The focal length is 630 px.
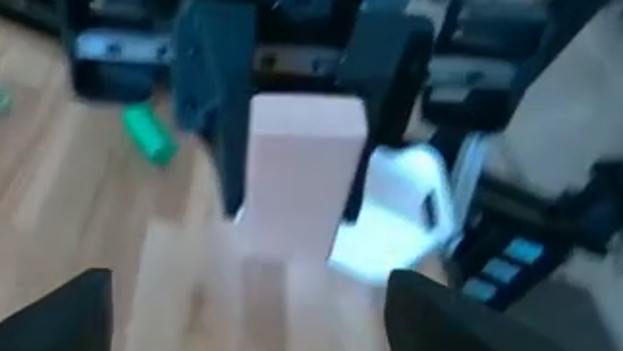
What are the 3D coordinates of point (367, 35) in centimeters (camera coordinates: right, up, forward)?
(1.9, 5.0, 23.4)

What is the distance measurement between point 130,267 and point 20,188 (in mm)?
110

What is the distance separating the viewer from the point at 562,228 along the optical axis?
866mm

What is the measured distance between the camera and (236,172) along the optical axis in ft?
0.704

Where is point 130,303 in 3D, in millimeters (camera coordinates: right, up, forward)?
(-136, -97, 453)

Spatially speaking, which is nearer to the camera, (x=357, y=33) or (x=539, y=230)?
(x=357, y=33)

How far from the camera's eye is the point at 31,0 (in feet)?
2.112

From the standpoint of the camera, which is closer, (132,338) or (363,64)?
(363,64)

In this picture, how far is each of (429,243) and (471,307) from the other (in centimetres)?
48.4

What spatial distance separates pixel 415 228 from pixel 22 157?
343 mm

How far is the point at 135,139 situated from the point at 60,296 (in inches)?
20.55

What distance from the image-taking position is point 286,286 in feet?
1.823

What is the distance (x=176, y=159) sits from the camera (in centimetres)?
60.0

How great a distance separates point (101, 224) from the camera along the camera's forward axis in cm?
49.2

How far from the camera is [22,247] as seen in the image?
17.14 inches

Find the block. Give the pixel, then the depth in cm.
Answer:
[301, 186], 18.2 cm

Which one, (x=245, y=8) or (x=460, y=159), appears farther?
(x=460, y=159)

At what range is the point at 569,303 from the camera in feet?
8.317
